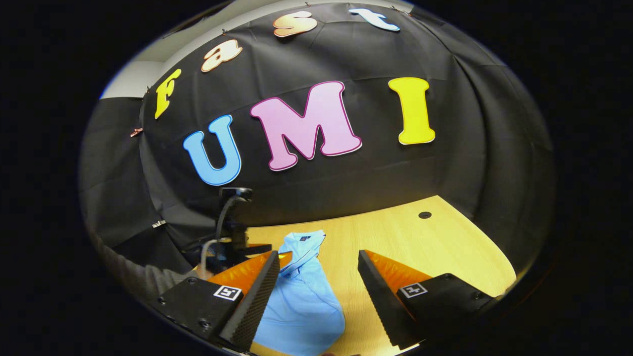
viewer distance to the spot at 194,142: 565 mm.
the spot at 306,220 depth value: 711 mm.
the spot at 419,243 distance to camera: 367 mm.
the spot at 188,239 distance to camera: 639 mm.
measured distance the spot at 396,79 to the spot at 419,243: 625 mm.
